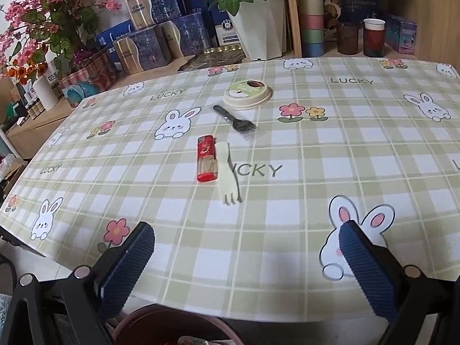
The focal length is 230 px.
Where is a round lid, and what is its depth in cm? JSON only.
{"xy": [246, 94], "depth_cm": 39.5}
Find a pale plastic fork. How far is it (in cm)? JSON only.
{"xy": [227, 182], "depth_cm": 28.0}
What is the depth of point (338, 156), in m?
0.280
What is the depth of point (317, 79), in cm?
43.8
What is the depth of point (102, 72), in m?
0.750
